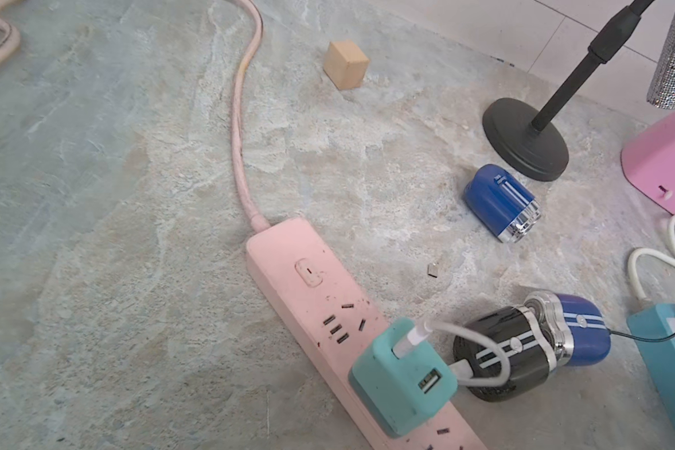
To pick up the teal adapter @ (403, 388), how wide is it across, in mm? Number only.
47
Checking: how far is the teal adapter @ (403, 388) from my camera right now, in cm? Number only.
19.4
